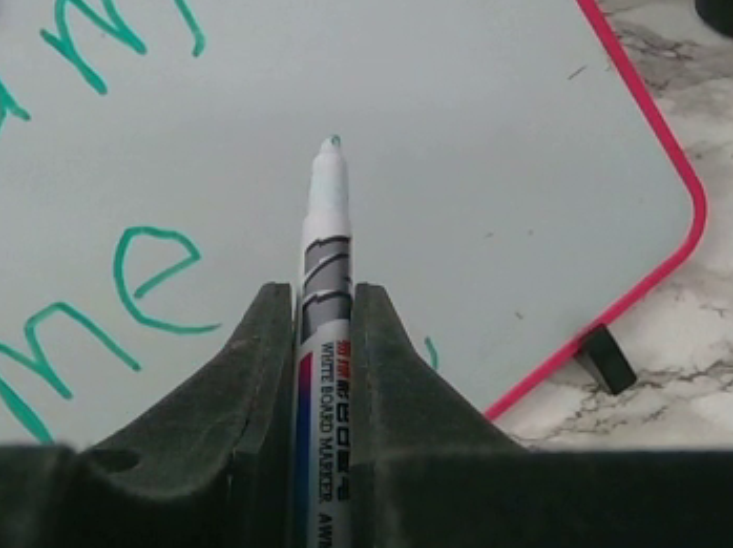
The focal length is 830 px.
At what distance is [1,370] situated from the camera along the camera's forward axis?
30.1cm

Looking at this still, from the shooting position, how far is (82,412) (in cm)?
31.3

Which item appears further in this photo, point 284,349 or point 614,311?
point 614,311

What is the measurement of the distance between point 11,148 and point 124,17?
5.9cm

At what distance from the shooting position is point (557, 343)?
356 millimetres

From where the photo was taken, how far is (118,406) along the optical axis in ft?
1.035

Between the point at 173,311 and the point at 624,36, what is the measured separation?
0.889 feet

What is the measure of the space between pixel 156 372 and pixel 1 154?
0.321 ft

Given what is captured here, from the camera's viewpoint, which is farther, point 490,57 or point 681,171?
point 681,171

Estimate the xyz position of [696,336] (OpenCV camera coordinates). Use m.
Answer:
(0.147, 0.028, 0.370)

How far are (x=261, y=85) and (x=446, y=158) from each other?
3.01 inches

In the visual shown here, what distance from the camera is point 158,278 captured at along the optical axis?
304 mm

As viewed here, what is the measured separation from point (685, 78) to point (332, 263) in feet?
1.051

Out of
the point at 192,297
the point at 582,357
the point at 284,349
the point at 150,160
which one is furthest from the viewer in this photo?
the point at 582,357

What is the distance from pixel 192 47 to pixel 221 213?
0.199 ft

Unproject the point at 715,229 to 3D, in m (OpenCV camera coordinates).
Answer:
(0.161, -0.021, 0.381)

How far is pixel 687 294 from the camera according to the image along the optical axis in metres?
0.376

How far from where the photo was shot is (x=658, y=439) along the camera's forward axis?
0.362m

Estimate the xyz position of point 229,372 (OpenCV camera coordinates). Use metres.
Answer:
(-0.017, 0.012, 0.107)

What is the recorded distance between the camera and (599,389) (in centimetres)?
37.4

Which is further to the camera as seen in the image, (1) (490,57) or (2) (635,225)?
(2) (635,225)

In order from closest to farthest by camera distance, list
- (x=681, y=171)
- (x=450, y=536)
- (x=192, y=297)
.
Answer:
(x=450, y=536), (x=192, y=297), (x=681, y=171)

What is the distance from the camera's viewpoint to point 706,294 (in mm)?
374
